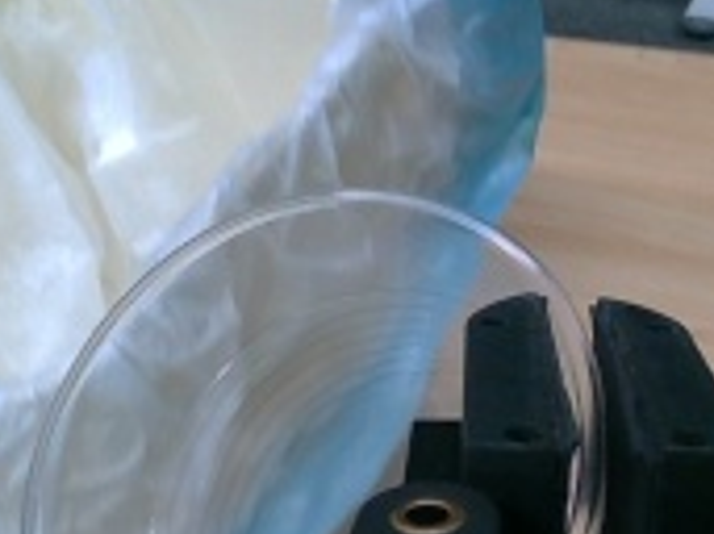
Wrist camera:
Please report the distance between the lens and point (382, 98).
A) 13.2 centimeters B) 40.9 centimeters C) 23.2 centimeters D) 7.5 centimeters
C)
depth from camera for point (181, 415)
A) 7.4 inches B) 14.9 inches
A)
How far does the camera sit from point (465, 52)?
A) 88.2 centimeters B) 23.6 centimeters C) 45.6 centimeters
B)
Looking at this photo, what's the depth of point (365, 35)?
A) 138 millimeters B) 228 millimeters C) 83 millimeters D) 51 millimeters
B)
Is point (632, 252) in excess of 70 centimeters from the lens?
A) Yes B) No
B)
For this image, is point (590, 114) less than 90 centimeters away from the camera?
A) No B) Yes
B)
